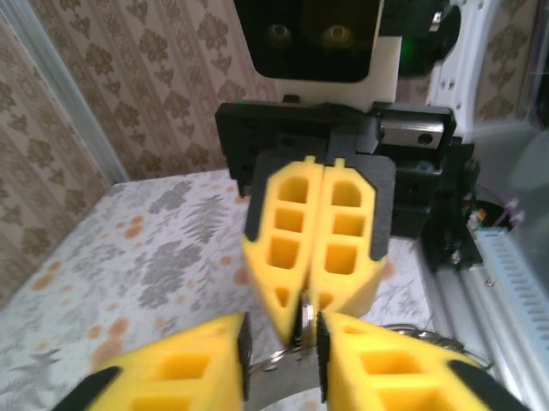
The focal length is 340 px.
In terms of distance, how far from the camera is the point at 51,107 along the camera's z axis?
0.78 metres

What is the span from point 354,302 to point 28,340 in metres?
0.60

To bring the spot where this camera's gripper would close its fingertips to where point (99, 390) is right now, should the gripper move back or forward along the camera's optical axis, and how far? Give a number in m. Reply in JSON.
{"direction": "back", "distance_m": 0.036}

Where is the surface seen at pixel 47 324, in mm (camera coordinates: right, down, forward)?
(-371, 191, 533)

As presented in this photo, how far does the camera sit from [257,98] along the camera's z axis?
29.80 inches

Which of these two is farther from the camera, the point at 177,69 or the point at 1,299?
the point at 177,69

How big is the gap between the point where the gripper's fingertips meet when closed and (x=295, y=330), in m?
0.01

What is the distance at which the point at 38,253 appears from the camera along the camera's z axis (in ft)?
2.32

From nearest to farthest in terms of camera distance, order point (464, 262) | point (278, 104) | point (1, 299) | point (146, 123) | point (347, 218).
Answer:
point (347, 218) < point (278, 104) < point (464, 262) < point (1, 299) < point (146, 123)

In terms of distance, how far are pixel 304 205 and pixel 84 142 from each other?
0.91 metres

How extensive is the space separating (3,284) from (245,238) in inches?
29.13

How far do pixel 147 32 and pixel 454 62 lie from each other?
610 mm

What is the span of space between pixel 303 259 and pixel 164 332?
426 millimetres

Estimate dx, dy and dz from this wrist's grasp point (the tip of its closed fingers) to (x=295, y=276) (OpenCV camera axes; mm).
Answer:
(4, -11, 17)

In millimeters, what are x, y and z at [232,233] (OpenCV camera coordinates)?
(-83, 50, 615)

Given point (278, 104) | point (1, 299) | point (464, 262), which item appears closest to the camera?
point (278, 104)

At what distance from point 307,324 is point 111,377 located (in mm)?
58

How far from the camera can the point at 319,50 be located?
0.373 feet

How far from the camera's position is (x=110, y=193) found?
2.815 ft

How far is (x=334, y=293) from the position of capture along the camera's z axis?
107 millimetres

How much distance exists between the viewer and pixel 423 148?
145 mm

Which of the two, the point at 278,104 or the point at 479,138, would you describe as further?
the point at 479,138

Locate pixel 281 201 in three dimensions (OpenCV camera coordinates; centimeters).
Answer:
(0.2, -0.2, 12.1)

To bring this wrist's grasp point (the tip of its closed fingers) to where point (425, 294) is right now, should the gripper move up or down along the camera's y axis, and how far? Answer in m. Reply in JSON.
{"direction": "down", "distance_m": 0.080}

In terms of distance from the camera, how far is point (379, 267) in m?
0.11

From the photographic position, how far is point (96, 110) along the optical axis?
835 millimetres

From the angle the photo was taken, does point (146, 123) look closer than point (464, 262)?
No
